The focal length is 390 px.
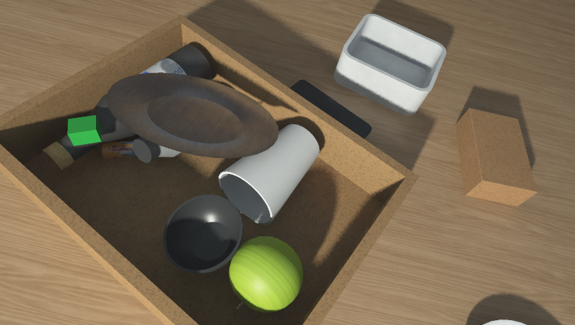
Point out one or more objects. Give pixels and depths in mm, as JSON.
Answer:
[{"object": "plate", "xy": [192, 115], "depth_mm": 455}, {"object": "bowl", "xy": [203, 234], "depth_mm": 437}, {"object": "block", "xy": [84, 130], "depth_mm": 431}, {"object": "bin", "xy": [392, 58], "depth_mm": 701}]

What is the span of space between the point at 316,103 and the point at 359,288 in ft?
0.927

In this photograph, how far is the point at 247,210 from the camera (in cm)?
48.6

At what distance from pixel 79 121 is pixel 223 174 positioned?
17.2 centimetres

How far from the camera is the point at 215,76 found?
58.5 cm

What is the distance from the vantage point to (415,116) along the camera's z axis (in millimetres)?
635

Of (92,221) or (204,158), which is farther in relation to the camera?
(204,158)

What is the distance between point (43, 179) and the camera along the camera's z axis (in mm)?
469

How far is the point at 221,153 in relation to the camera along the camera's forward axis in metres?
0.390

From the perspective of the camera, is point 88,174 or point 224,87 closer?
point 88,174

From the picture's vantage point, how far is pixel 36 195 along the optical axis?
383mm

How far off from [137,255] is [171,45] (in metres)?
0.302

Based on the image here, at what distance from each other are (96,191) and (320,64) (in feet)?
1.315

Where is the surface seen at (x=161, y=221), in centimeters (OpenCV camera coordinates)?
(-15.0, 7.0, 46.5)

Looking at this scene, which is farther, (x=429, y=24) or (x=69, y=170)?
(x=429, y=24)

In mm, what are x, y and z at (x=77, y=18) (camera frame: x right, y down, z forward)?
(-338, -233, 630)

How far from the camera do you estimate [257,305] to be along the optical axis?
0.382 metres

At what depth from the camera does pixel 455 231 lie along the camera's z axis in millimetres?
527
